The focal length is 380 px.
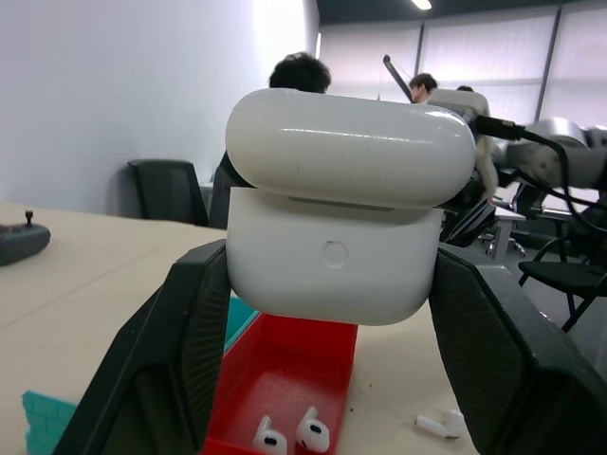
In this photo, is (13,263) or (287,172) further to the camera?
(13,263)

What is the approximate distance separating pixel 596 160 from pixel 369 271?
385 mm

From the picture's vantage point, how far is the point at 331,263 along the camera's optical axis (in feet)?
0.28

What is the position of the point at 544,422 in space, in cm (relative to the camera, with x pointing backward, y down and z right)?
(-6.2, 3.2, 4.1)

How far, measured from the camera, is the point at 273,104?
0.08 metres

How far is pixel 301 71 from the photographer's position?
102.0 centimetres

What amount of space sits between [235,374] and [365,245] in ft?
0.71

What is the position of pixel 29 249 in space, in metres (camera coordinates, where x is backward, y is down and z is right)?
(-0.498, 0.026, -0.365)

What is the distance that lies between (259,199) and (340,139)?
24mm

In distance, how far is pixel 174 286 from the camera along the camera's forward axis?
0.241ft

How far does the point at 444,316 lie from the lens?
0.286 ft

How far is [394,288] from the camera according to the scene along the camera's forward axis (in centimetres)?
8.6

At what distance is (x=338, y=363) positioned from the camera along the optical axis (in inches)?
12.14

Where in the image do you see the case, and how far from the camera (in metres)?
[333, 262], 0.087 metres

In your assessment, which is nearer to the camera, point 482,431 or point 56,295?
point 482,431

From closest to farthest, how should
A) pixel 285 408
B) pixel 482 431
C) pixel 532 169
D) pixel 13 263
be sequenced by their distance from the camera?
pixel 482 431, pixel 285 408, pixel 532 169, pixel 13 263

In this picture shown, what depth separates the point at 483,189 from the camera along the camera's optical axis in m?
0.35
